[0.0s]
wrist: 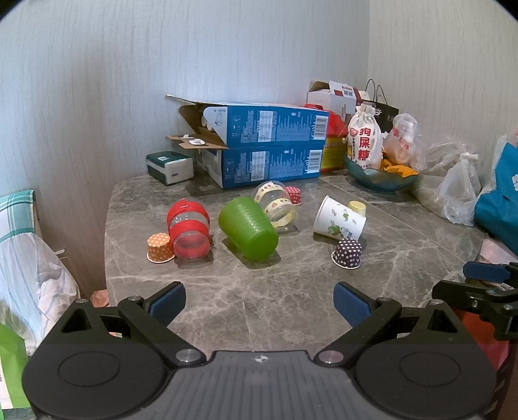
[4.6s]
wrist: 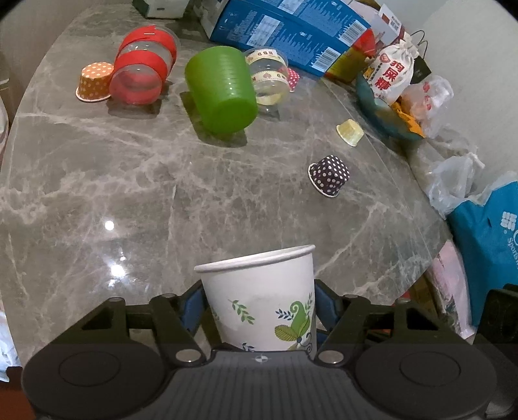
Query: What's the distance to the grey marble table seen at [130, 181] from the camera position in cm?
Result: Roughly 16.4 cm.
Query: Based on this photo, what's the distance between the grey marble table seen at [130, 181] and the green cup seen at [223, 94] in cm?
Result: Around 10.8 cm.
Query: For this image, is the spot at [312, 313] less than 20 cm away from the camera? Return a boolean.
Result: true
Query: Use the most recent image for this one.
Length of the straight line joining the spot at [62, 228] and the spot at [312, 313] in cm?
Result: Estimated: 16.7 cm.
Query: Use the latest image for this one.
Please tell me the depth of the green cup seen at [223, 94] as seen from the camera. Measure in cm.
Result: The camera is 18.5 cm from the green cup seen at [223, 94].
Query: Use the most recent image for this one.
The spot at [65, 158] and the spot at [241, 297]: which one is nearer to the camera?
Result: The spot at [241, 297] is closer.
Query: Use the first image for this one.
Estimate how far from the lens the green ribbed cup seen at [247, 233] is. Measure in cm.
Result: Roughly 32.1 cm.
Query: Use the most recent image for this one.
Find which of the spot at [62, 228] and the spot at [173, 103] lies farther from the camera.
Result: Looks like the spot at [173, 103].
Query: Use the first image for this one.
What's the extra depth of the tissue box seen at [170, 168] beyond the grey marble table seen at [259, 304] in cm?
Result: Roughly 28.2 cm farther from the camera.
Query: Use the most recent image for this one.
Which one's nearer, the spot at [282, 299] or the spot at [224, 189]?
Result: Closer: the spot at [282, 299]
